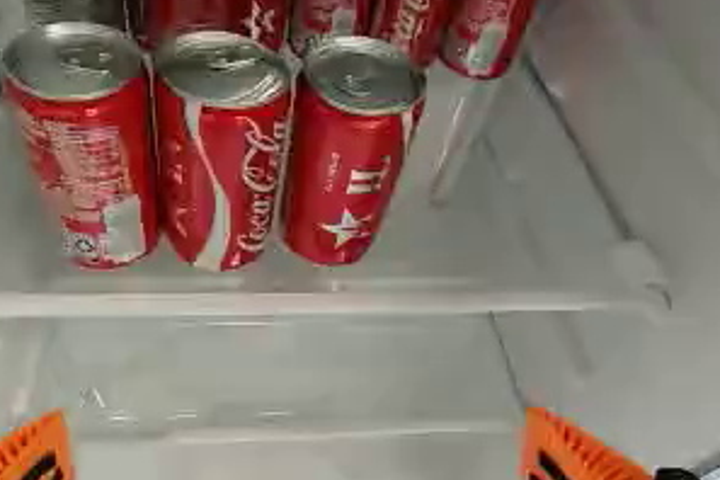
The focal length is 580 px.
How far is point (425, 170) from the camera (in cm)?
55.6
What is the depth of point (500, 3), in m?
0.396
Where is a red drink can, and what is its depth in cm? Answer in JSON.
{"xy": [221, 88], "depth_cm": 23.3}
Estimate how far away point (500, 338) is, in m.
0.506
